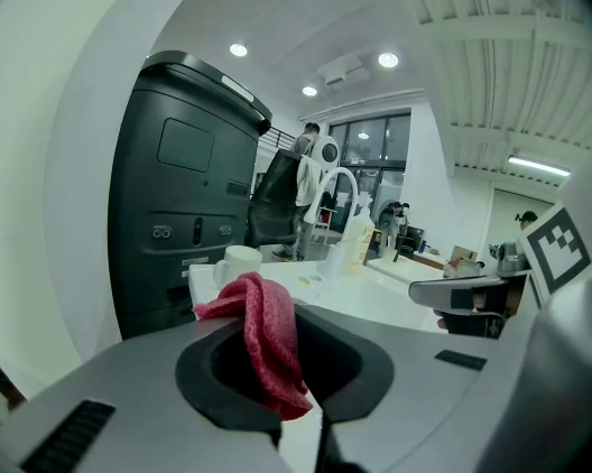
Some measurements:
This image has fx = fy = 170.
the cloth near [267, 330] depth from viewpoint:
7.9cm
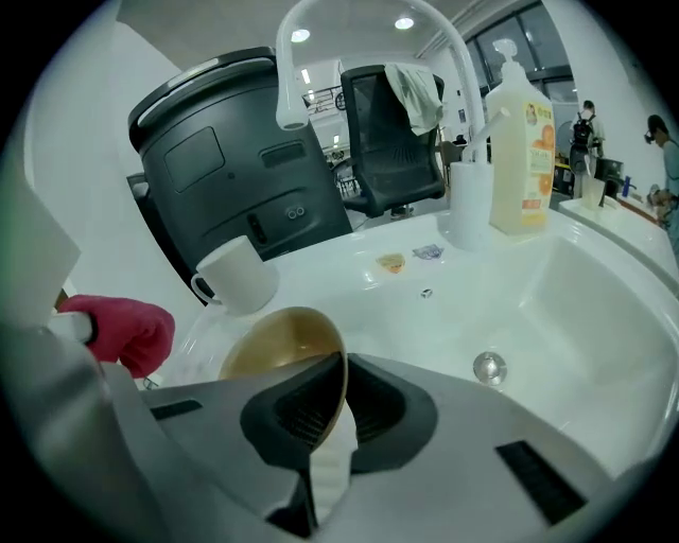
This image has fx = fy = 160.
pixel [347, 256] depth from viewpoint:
24.8cm
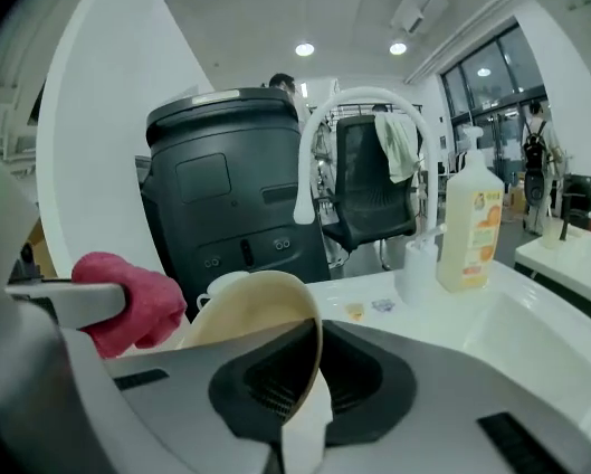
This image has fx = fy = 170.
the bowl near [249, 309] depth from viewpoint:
13.9cm
